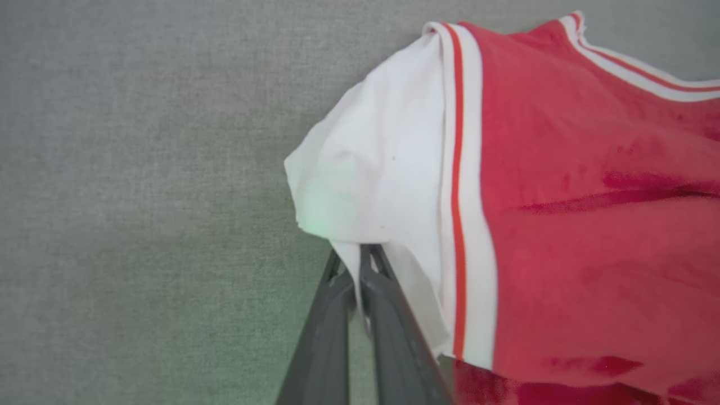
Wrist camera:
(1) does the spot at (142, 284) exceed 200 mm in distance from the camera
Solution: no
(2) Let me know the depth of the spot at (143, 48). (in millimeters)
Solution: about 153 mm
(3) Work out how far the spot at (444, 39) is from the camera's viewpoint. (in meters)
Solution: about 0.146 m
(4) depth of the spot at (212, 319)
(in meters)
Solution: about 0.128 m
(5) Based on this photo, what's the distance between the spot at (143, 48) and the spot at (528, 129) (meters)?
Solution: about 0.219 m
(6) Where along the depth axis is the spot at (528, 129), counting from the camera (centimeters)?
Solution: about 14.5 cm
